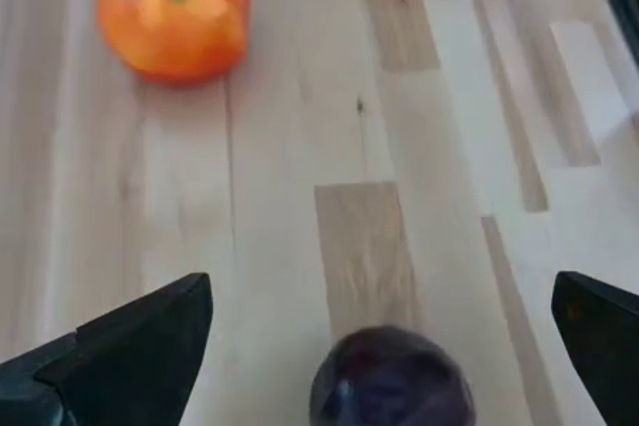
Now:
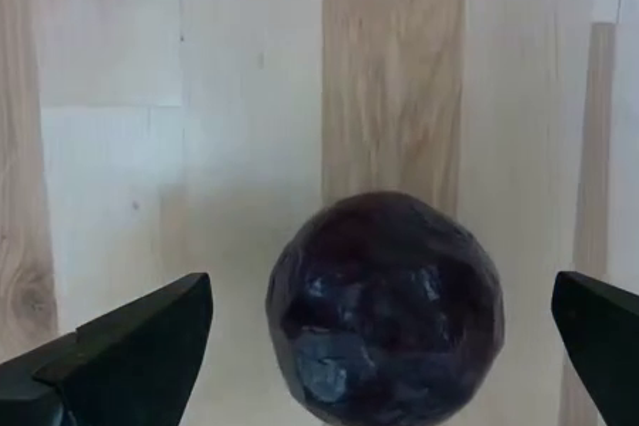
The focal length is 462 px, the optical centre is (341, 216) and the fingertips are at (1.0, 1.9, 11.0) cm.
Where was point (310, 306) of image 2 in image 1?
[342, 397]
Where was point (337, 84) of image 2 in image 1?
[334, 267]
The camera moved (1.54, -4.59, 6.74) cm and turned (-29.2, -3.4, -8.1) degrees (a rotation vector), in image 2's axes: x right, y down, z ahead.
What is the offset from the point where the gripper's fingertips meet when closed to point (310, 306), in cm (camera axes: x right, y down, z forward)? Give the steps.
Match in image 1: (342, 397)
Lens distortion: small
Corrected for the turn = (342, 397) rotated by (29.2, 3.4, 8.1) degrees = (361, 154)
Disparity in y = 154 - 306 = -152 px
Pixels from centre = 154 - 216 = -62 px
Depth = (focal length * move down - pixels from centre * move ahead) / disparity = (462 * (-4.59) - (-62) * 6.74) / (-152) = (-2120.58 - (-417.88)) / (-152) = -1702.7 / (-152) = 11.2 cm
Right of the camera = (x - centre x) * depth / focal length = (310 - 341) * 11.2 / 462 = -0.8 cm
Down from the camera = (y - centre y) * depth / focal length = (306 - 216) * 11.2 / 462 = 2.2 cm
Offset = (right, down, depth) - fingertips = (-0.8, 2.2, 11.2) - (1.0, 1.9, 11.0) = (-1.8, 0.3, 0.2) cm
If I closed now, would that point be between the fingertips? yes
